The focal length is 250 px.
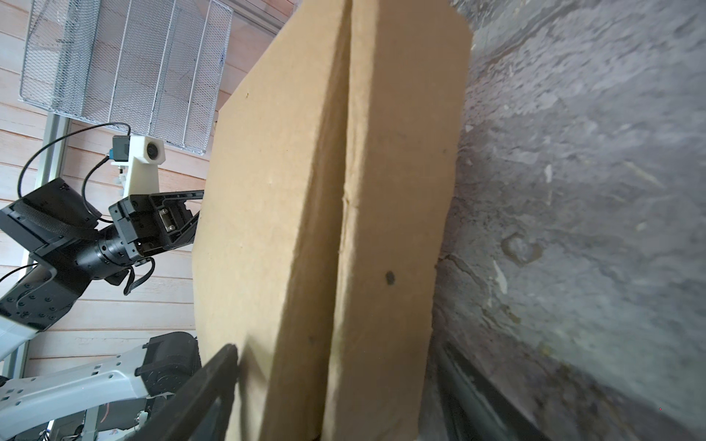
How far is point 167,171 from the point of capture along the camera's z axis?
67.8 cm

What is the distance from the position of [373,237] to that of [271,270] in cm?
3.8

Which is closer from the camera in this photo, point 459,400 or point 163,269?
point 459,400

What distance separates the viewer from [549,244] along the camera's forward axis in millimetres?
91

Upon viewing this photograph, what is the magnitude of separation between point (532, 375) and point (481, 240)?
0.05 meters

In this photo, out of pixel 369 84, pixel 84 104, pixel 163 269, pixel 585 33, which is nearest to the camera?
pixel 369 84

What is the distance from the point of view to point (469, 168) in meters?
0.12

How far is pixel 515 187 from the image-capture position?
0.10m

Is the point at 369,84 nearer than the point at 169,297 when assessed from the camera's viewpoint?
Yes

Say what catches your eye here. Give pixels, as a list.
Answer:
- side wall [381,191]

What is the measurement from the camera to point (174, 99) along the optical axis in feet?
1.94

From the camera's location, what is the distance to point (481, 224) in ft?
0.37

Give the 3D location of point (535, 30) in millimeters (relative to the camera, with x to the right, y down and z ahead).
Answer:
(87, -75, 108)

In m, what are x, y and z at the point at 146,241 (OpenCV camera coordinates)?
(-0.224, 0.029, 0.294)

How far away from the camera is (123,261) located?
0.32 m

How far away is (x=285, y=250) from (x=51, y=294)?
39.6cm

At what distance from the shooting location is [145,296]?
2.254 feet

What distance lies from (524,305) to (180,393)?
11.9cm
